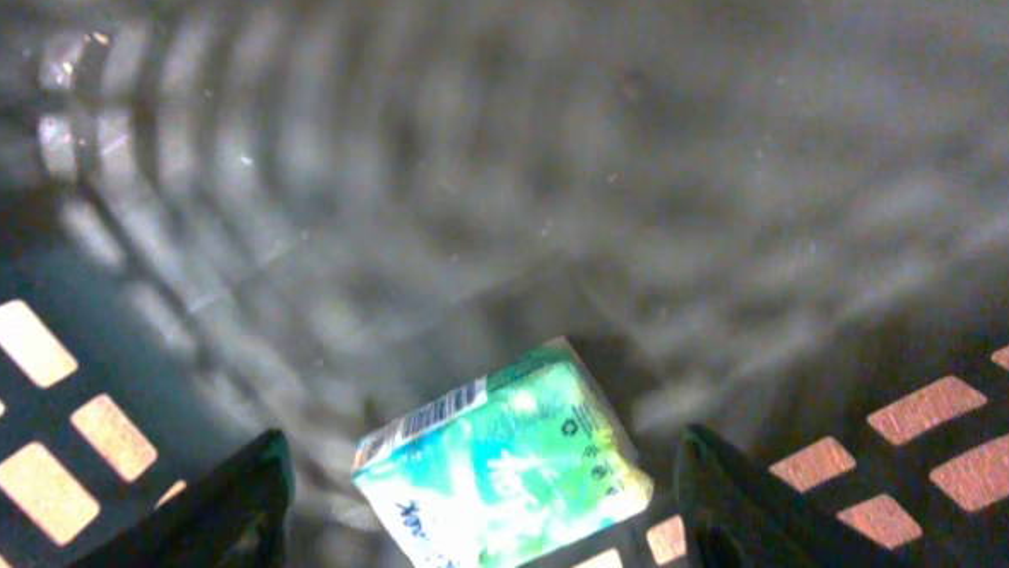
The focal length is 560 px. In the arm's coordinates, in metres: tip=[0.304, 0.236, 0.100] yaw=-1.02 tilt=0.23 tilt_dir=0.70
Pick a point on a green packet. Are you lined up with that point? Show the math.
Green packet: at (496, 474)
Where the gripper would land: (494, 311)
Error right in the image ≈ 0.002 m
Error up in the image ≈ -0.041 m
Image right, in the arm's axes = (cos(yaw), sin(yaw)) = (cos(-1.02), sin(-1.02)) = (0.523, -0.852)
Image up, in the arm's axes = (-sin(yaw), cos(yaw)) = (0.852, 0.523)
Move = error right * image right + error up * image up = 0.002 * (0.523, -0.852) + (-0.041) * (0.852, 0.523) = (-0.034, -0.023) m
New position = tip + move = (0.304, 0.236) + (-0.034, -0.023) = (0.270, 0.213) m
Length of the move = sqrt((-0.034)^2 + (-0.023)^2) = 0.041 m
Lined up (within 0.02 m)? 0.041 >= 0.02, so no
